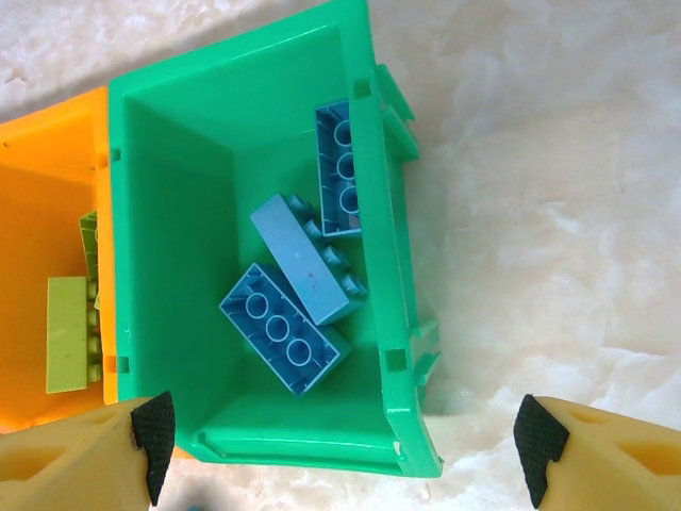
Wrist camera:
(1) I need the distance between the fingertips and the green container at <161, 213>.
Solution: 14.1cm
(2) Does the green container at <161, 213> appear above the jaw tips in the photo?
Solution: yes
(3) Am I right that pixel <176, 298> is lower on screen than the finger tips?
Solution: no
